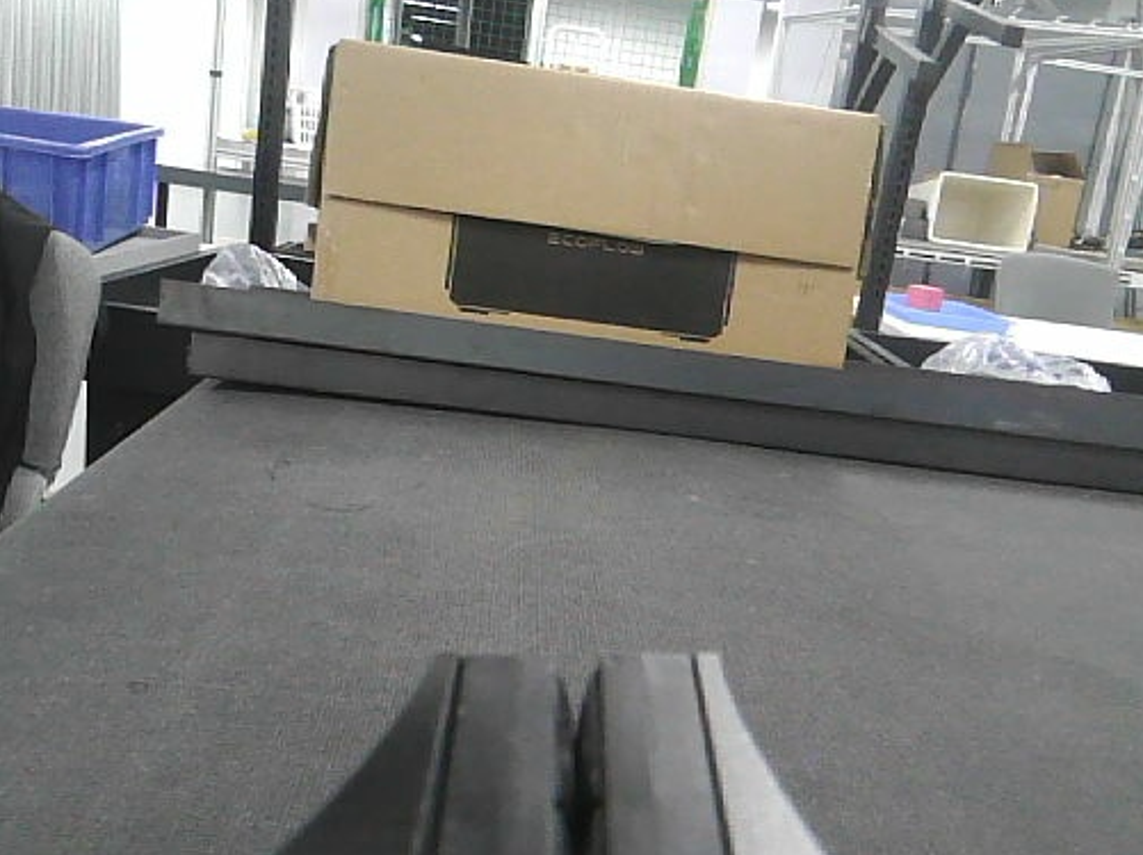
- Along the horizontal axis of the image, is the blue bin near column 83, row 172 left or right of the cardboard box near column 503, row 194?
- Left.
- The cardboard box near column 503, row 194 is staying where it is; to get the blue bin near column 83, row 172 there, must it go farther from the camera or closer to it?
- Closer.
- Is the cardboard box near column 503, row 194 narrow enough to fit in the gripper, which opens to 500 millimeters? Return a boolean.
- True
